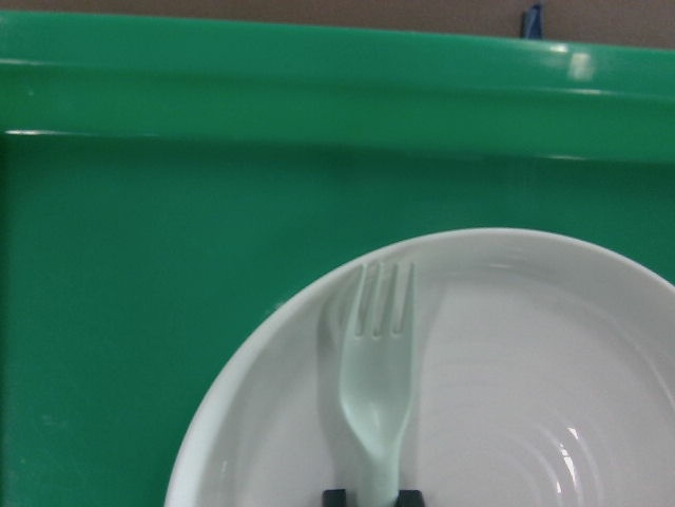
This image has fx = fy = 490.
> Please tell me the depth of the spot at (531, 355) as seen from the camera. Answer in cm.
Its depth is about 16.0 centimetres.
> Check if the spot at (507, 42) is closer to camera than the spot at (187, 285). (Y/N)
Y
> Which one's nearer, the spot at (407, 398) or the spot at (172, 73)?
the spot at (172, 73)
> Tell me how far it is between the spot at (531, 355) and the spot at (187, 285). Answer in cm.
11.3 centimetres
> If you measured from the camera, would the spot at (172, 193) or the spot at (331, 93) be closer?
The spot at (331, 93) is closer.
